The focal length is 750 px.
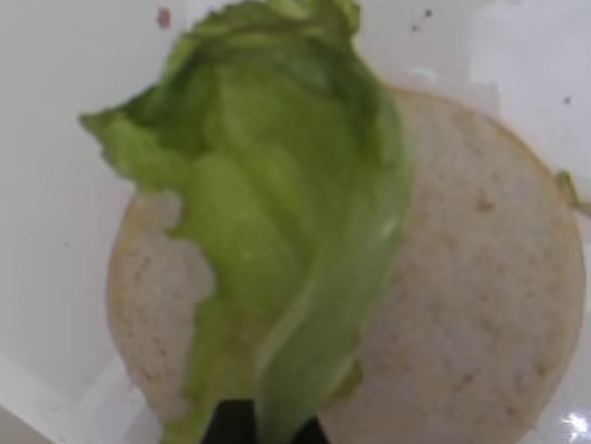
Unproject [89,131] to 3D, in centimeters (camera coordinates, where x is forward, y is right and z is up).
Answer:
(15.8, -4.3, 1.9)

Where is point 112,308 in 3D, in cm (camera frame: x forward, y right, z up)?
(15.4, -3.8, -1.8)

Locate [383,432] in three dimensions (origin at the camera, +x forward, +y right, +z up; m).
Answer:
(0.155, 0.018, -0.043)

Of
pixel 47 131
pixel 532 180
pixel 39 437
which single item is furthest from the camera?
pixel 39 437

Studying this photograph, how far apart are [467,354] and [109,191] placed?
81mm

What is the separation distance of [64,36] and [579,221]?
0.354ft

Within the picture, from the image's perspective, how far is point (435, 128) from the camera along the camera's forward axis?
137mm

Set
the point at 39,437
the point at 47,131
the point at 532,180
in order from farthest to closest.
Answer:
1. the point at 39,437
2. the point at 47,131
3. the point at 532,180

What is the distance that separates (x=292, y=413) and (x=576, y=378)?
76mm

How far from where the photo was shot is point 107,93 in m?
0.15

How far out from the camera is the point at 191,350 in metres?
0.15

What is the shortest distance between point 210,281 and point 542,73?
0.07m

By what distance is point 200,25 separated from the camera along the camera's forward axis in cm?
14.8

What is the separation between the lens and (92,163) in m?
0.16

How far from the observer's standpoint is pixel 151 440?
17.8 centimetres

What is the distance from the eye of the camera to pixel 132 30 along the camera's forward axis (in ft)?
0.49

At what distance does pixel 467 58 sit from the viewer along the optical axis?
14.4 cm

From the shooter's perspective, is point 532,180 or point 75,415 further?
point 75,415

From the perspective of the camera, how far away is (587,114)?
0.14 meters

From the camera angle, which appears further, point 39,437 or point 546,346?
point 39,437

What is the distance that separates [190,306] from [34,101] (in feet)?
0.18

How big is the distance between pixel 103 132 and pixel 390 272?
65 millimetres

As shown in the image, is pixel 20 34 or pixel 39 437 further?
pixel 39 437
